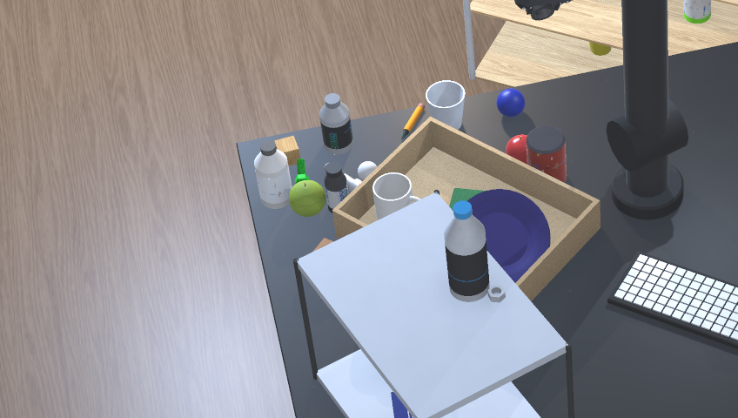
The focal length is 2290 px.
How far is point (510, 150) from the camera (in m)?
4.396
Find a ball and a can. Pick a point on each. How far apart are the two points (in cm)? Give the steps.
Ball: at (511, 103), depth ≈ 448.0 cm
Can: at (547, 151), depth ≈ 429.6 cm
Difference across the image ≈ 11.5 cm
Depth difference = 448.0 - 429.6 = 18.4 cm
Straight-line distance = √(difference across the image² + depth difference²) = √(11.5² + 18.4²) = 21.7 cm
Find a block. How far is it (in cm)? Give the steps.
Position in the image: (289, 149)
Edge pixels: (284, 138), (292, 164)
Size in the image = √((292 - 284)² + (164 - 138)²) = 27 px
Physical size ≈ 5.4 cm
Distance from the camera = focal length × physical size / size in the image = 2290 × 5.4 / 27 = 458.0 cm
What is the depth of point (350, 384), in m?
4.075
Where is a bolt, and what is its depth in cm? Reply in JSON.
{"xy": [301, 171], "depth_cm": 444.4}
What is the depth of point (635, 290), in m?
4.163
